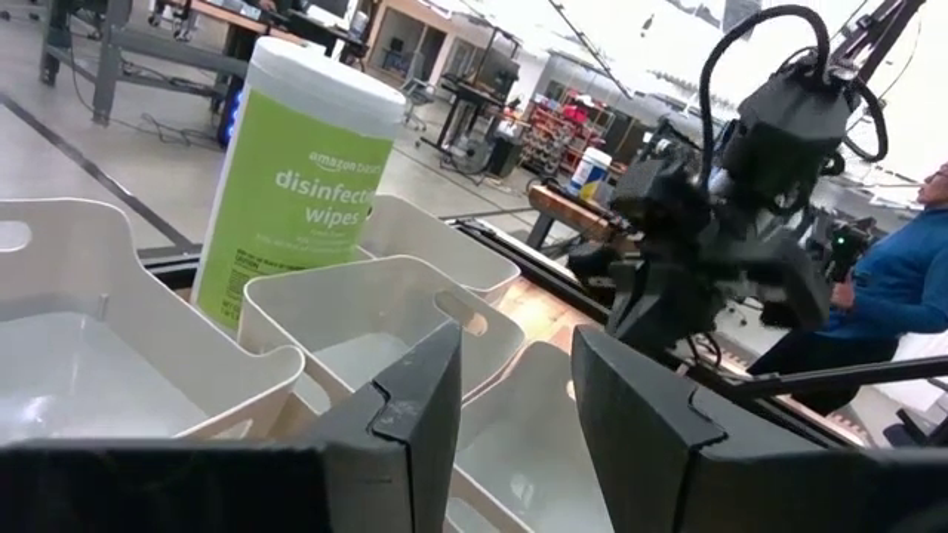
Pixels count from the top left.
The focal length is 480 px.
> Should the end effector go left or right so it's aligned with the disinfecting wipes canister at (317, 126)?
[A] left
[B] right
[A]
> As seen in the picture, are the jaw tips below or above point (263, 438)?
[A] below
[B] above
[B]
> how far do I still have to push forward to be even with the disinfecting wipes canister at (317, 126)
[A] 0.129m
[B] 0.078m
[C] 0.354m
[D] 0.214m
[D]
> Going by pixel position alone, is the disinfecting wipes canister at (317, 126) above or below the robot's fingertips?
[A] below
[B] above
[B]
